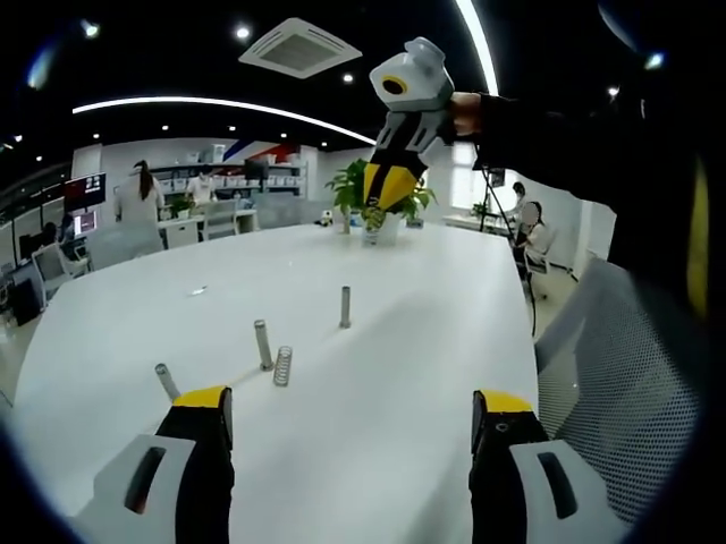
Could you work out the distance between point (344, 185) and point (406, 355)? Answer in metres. 0.777 m
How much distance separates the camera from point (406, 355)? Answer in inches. 10.8 in
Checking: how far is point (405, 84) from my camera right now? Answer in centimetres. 17.4 cm
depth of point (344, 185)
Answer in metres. 0.886 m
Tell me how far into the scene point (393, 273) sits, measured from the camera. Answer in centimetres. 57.3 cm
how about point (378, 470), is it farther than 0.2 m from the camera no
